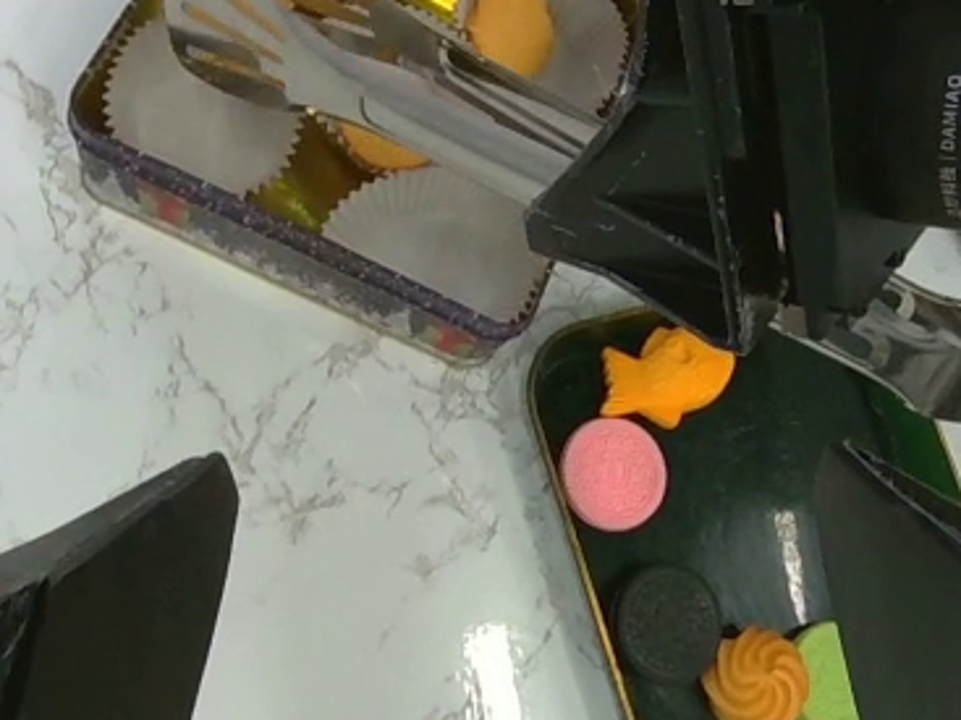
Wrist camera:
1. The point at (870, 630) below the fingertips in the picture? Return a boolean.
true
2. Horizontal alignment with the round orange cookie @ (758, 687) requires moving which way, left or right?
right
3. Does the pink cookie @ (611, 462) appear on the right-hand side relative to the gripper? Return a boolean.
true
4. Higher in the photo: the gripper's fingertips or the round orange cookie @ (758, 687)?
the gripper's fingertips
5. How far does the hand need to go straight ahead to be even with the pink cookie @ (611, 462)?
5.6 inches
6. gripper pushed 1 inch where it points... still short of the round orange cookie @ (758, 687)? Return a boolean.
true
